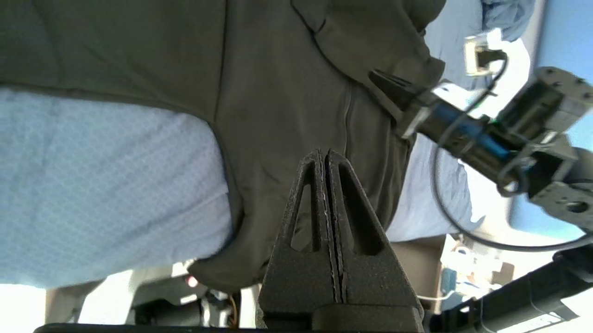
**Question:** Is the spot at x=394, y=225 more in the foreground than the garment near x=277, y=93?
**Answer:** no

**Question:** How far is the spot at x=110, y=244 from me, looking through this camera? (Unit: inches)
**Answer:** 12.0 inches

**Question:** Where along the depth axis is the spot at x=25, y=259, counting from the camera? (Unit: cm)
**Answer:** 26.3 centimetres

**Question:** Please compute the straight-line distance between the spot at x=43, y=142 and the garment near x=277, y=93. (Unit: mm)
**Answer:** 252 millimetres

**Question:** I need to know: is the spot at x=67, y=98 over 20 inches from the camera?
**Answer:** no

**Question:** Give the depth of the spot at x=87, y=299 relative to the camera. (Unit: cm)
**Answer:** 59.6 centimetres

